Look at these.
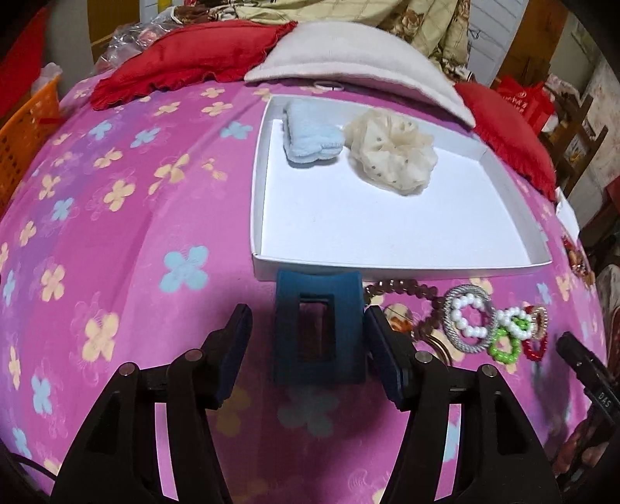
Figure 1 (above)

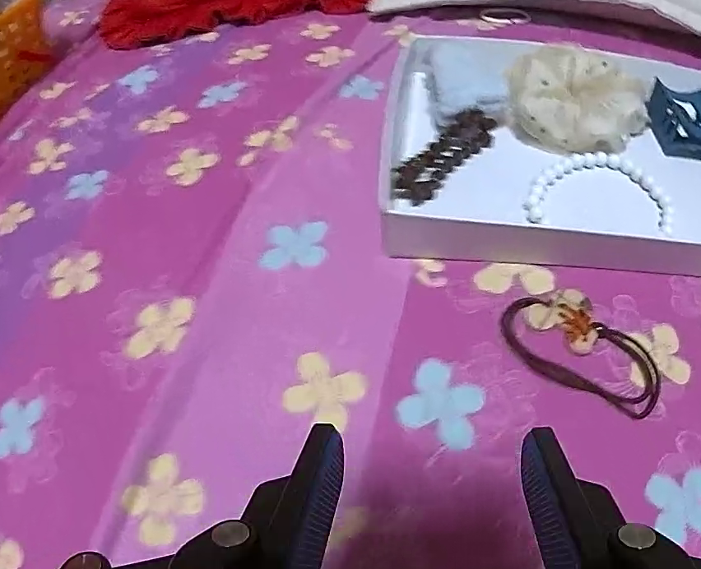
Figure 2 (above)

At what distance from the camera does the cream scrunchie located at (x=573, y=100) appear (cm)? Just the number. 29.7
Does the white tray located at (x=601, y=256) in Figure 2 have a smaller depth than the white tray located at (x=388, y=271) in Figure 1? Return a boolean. false
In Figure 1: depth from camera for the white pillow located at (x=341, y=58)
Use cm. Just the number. 28.4
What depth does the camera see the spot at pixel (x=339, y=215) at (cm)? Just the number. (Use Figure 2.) 29.0
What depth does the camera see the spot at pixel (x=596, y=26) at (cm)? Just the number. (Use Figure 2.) 44.9
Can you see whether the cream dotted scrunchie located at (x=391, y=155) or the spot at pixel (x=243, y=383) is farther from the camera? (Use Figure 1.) cream dotted scrunchie located at (x=391, y=155)
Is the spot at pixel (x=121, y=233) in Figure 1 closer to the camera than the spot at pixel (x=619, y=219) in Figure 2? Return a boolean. true
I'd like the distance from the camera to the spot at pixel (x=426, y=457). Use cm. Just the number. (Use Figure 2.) 19.9
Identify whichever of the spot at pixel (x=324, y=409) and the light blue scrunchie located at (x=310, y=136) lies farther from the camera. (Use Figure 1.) light blue scrunchie located at (x=310, y=136)
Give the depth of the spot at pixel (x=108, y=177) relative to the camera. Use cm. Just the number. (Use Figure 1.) 17.9
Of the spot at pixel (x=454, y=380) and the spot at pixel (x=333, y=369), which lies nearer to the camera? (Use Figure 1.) spot at pixel (x=454, y=380)
